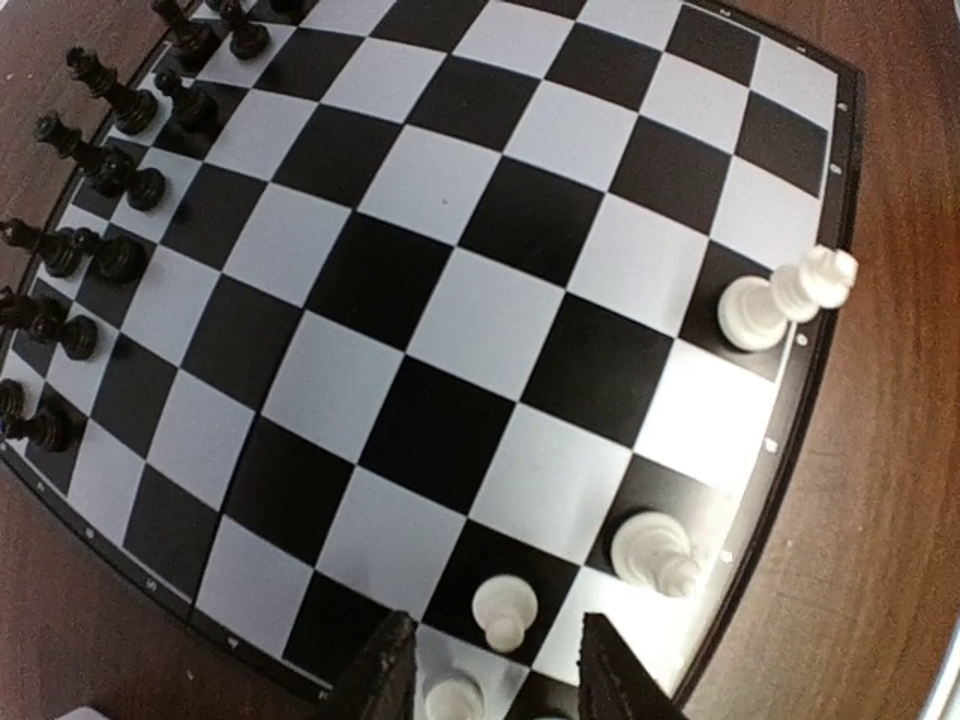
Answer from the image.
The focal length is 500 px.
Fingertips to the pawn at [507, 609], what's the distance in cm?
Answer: around 2.4 centimetres
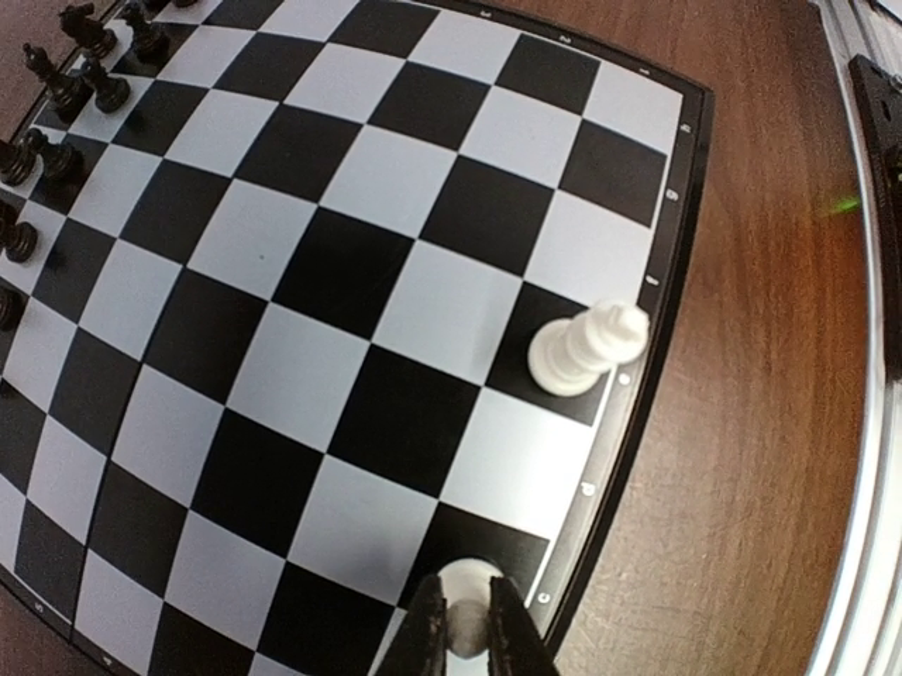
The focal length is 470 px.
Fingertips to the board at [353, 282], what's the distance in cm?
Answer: around 8.5 centimetres
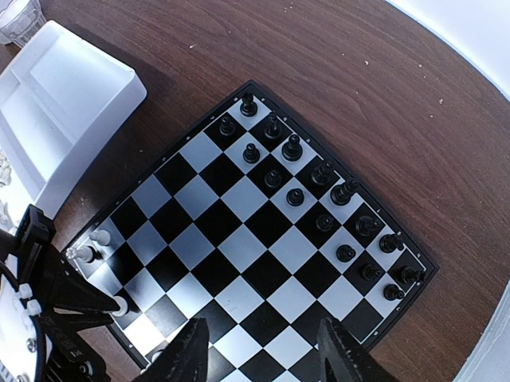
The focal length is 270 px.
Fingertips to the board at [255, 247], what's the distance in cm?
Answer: around 14.0 centimetres
